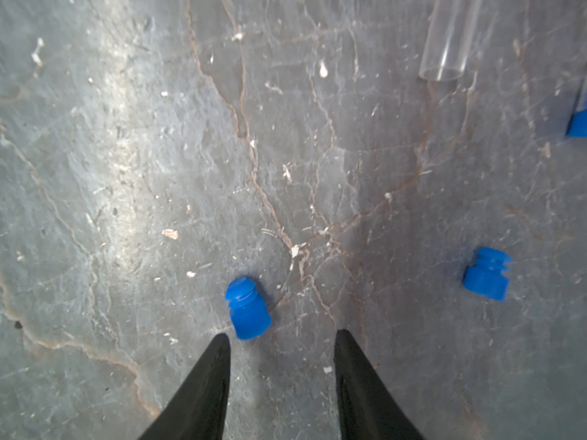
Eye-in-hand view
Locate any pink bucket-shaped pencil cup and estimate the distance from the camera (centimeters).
The camera can't see the pink bucket-shaped pencil cup from here.

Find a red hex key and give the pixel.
I can't answer that: there isn't a red hex key in the photo.

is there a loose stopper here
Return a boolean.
true

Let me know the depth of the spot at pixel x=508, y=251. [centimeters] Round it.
around 13cm

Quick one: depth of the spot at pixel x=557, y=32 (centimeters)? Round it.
around 11cm

